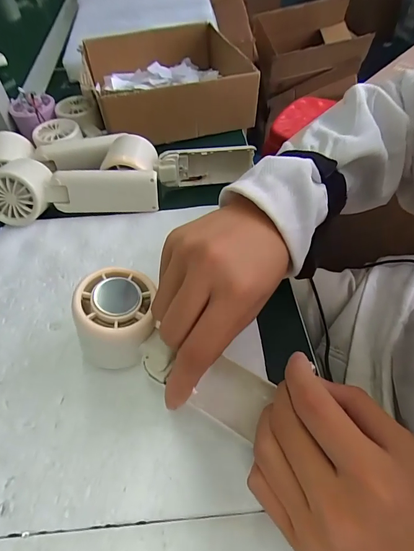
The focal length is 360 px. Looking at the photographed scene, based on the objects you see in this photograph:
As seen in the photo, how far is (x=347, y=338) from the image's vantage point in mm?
396

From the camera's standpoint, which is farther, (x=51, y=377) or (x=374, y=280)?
(x=374, y=280)

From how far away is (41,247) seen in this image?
1.133ft

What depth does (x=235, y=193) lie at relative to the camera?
9.57 inches

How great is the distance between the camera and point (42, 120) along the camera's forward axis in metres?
0.43

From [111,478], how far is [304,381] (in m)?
0.13

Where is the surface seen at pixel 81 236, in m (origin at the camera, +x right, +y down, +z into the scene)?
(-0.126, -0.039, 0.356)

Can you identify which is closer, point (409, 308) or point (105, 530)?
point (105, 530)

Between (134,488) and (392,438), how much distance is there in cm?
15.3

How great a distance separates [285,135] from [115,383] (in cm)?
98.4

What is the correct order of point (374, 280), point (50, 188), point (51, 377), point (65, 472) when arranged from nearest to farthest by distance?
point (65, 472) → point (51, 377) → point (50, 188) → point (374, 280)

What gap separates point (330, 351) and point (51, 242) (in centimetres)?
31.5

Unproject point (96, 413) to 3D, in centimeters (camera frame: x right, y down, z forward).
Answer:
(-7.6, 9.5, 24.4)

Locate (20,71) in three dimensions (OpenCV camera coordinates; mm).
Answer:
(-549, -602, 1049)

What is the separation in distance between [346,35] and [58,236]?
1.66m

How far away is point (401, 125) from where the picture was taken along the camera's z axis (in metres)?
0.30

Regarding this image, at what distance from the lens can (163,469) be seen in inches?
8.77

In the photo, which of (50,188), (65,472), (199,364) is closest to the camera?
(199,364)

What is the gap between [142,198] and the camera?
364 millimetres

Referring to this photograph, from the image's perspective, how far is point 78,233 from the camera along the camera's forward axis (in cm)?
36.0

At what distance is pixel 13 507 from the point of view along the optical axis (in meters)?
0.21

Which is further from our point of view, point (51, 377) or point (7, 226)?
point (7, 226)
